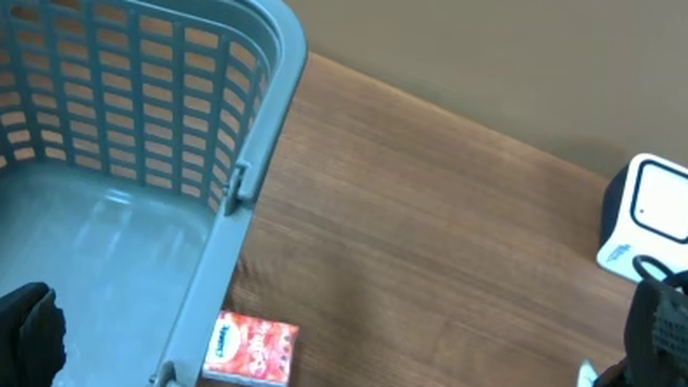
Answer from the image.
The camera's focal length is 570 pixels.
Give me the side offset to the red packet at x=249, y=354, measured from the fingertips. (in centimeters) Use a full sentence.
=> The off-center distance of the red packet at x=249, y=354 from the gripper centerline is 8.1 centimeters left.
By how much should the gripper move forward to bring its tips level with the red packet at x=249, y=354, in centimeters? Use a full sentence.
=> The approach depth from the fingertips to the red packet at x=249, y=354 is about 26.5 centimeters.
